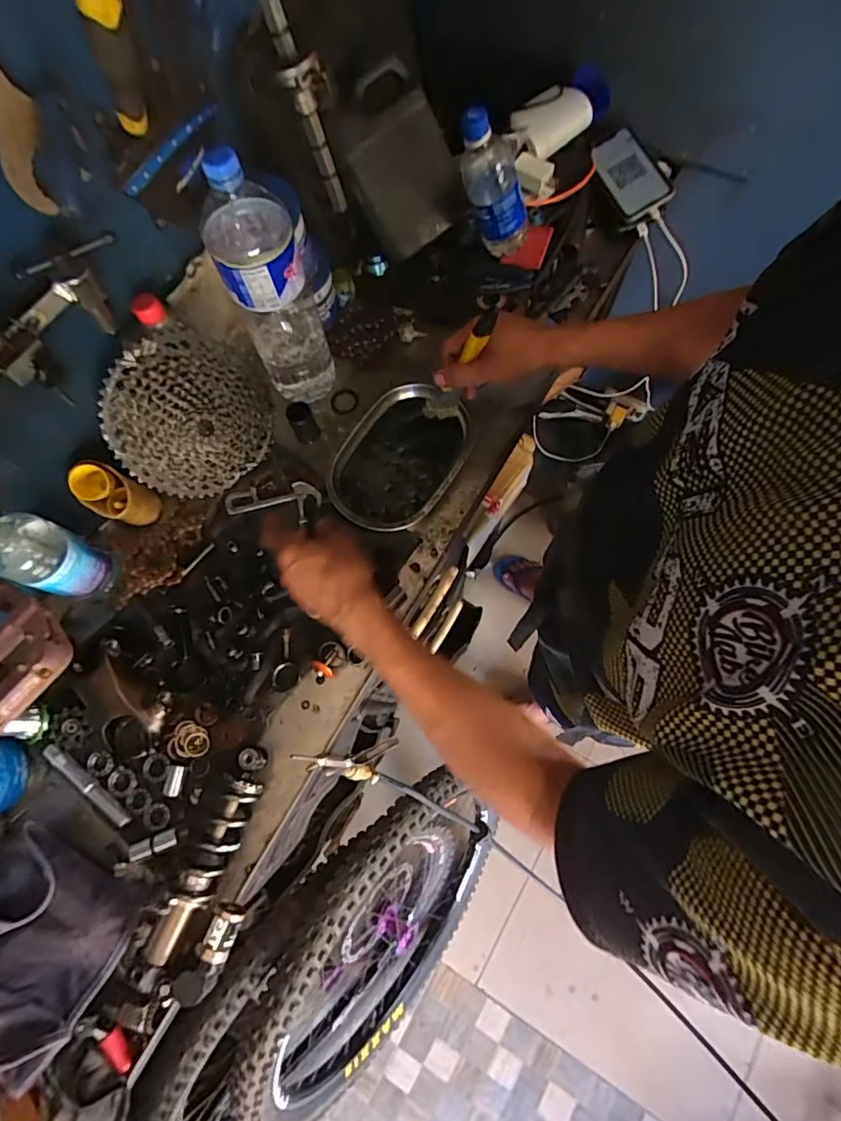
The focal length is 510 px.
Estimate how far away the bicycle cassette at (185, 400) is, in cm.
61.8
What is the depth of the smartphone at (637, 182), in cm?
75.6
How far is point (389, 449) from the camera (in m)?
0.67
